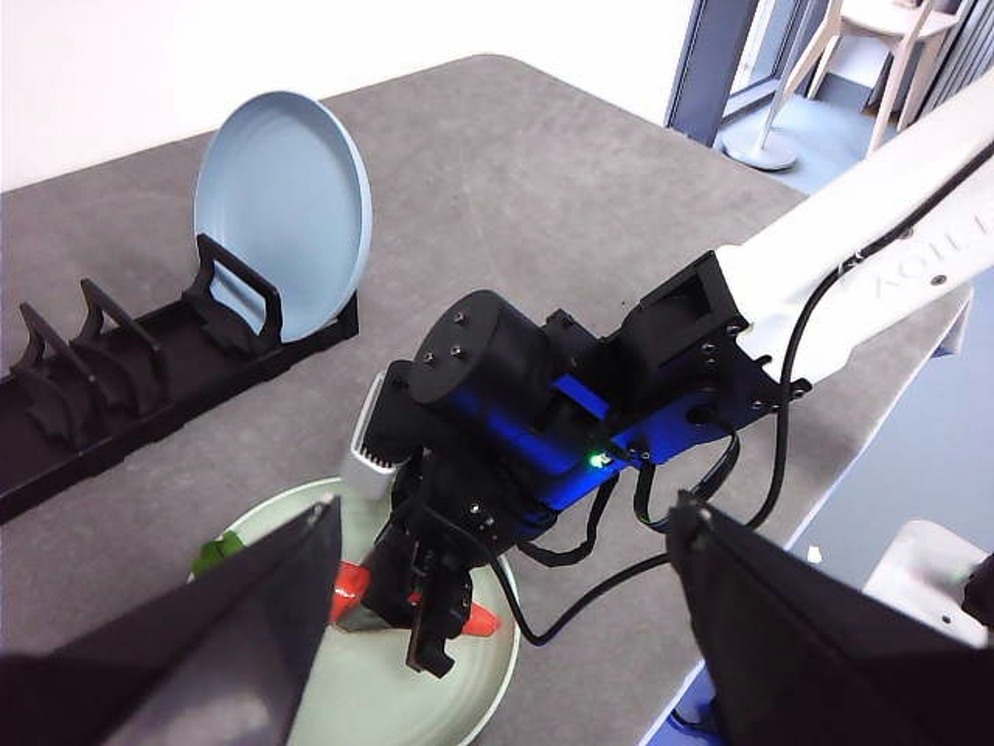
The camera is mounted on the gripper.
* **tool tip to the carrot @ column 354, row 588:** 298 mm
